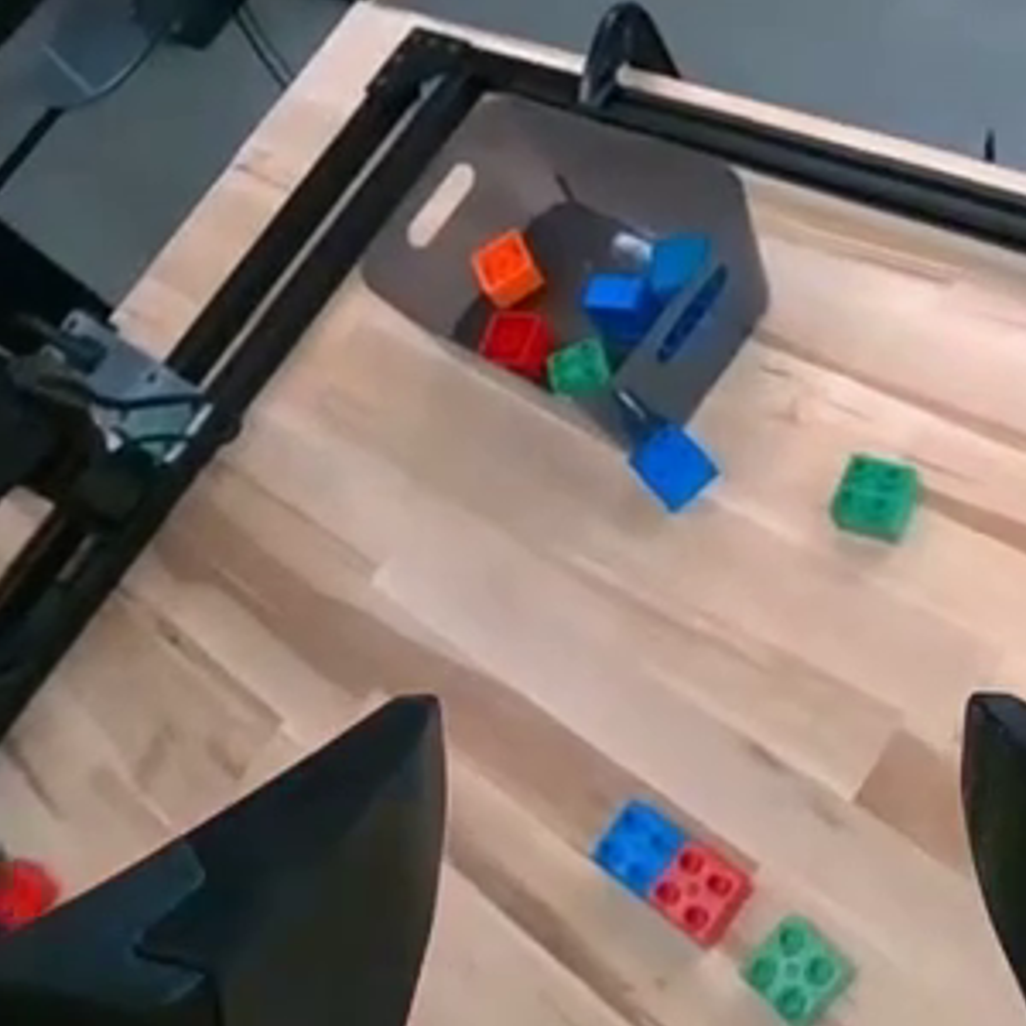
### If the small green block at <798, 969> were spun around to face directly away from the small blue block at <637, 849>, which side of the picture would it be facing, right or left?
Right

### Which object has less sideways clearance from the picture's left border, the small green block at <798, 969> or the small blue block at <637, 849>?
The small blue block

